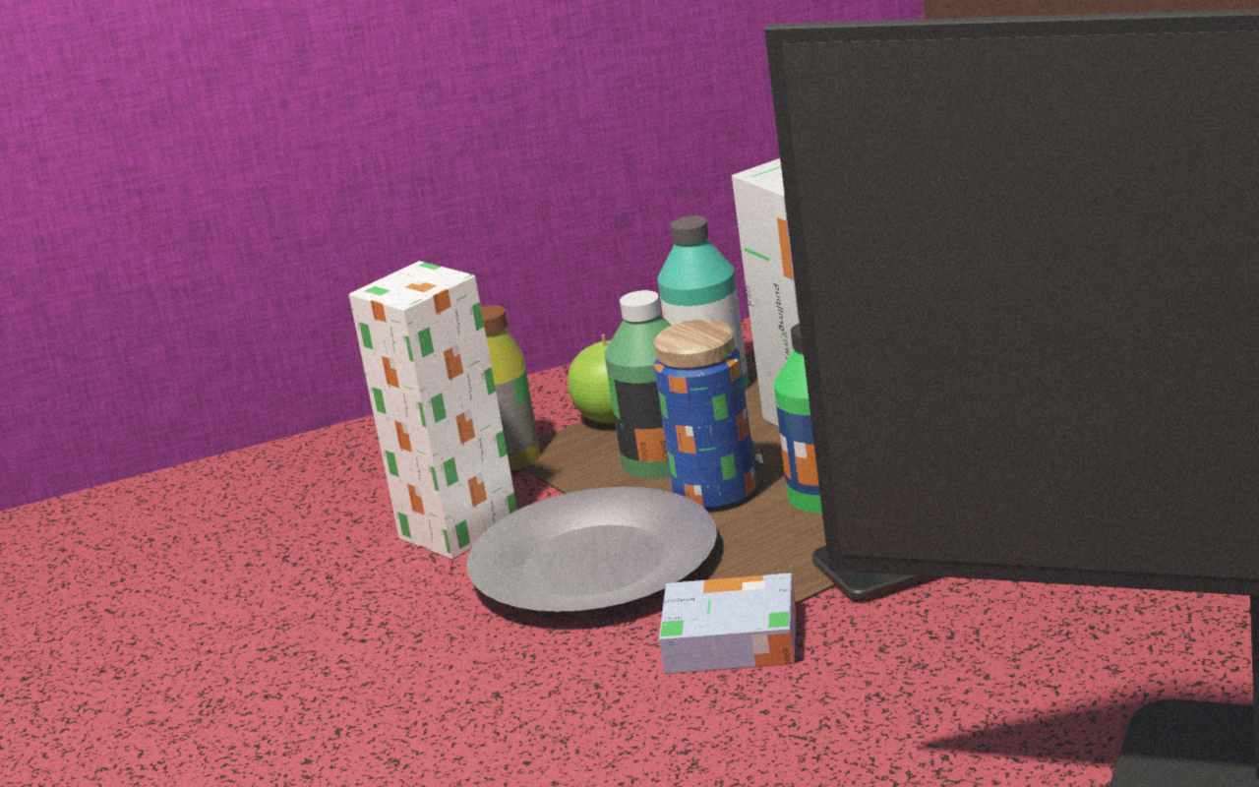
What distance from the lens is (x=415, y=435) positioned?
1.744 m

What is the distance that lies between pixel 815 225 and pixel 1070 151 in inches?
5.92

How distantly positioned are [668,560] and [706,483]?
0.086 meters

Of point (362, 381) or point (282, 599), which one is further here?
point (362, 381)

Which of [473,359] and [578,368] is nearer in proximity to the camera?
[473,359]

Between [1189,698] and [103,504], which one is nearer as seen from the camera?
[1189,698]

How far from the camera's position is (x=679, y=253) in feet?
6.303

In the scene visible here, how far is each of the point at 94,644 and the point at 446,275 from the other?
37.6 centimetres

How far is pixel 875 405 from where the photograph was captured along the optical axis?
1337 mm

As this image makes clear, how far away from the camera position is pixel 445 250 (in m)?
2.208

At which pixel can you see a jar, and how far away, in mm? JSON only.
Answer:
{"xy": [704, 413], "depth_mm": 1744}

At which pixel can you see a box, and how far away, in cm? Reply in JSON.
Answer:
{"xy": [434, 405], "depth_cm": 173.0}

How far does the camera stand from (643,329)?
5.940ft

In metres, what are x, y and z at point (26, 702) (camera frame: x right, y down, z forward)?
(-0.430, 0.220, 1.670)

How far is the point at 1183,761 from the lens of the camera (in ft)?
4.573

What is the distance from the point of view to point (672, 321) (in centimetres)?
193.6

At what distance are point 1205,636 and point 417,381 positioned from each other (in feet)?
1.922

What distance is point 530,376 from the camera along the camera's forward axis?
2.066m

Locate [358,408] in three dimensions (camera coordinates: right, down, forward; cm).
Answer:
(-25.9, 1.5, 224.0)
